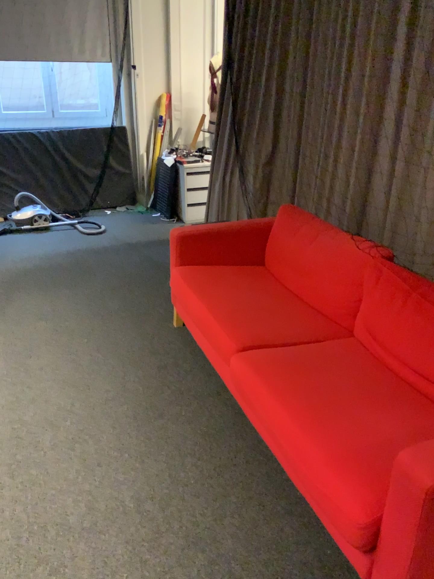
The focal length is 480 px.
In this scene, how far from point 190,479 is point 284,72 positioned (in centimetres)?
269

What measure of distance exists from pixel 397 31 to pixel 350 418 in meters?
1.90

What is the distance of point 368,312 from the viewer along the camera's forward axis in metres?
2.11

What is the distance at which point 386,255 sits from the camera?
2201mm

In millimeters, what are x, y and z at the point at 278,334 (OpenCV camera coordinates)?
(275, 229, 2121)

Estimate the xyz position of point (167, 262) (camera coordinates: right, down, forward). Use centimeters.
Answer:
(-39, -17, 383)

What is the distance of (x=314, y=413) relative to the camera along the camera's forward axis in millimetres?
1608

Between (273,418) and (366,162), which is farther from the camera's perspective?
(366,162)

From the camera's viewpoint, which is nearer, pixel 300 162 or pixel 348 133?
pixel 348 133

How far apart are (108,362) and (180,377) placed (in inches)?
16.9

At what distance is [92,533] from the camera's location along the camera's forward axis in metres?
1.65

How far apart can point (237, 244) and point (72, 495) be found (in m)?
1.65

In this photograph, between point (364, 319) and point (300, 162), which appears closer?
point (364, 319)

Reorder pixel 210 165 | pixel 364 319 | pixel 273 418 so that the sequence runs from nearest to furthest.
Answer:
pixel 273 418
pixel 364 319
pixel 210 165

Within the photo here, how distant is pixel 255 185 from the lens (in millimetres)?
3654

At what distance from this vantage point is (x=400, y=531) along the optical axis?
3.85 feet

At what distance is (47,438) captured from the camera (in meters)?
2.06

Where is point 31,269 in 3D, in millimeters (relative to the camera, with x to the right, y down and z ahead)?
(-1486, -113, 3848)

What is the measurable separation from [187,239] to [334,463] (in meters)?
1.63

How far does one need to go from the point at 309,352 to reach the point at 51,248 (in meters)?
3.02

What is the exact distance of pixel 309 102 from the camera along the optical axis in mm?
3105

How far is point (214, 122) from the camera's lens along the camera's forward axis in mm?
4078

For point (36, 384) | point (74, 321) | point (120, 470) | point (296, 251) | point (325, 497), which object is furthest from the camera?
point (74, 321)
